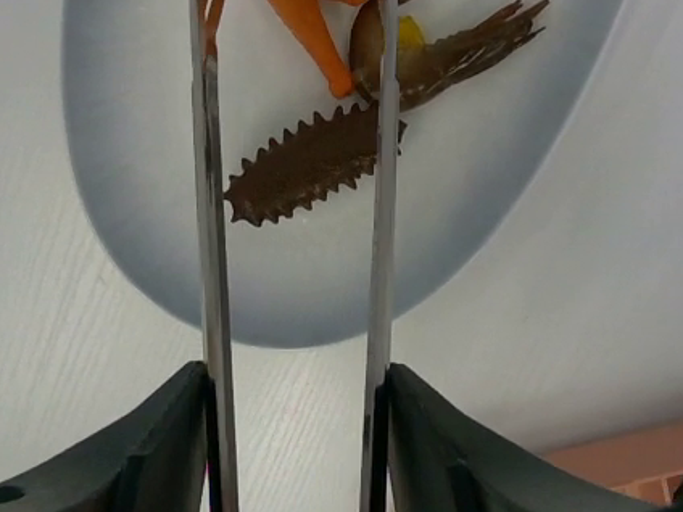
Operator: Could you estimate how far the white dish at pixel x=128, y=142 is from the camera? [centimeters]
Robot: I'd estimate 25.3 cm.
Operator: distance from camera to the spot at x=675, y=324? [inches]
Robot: Approximately 11.0 in.
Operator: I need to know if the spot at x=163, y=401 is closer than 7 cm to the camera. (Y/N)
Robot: N
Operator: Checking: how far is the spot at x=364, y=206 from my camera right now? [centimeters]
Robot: 26.4 cm from the camera.
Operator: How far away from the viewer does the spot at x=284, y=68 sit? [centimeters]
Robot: It's 25.8 cm away.
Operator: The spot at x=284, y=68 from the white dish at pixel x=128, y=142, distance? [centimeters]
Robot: Around 7.0 cm.
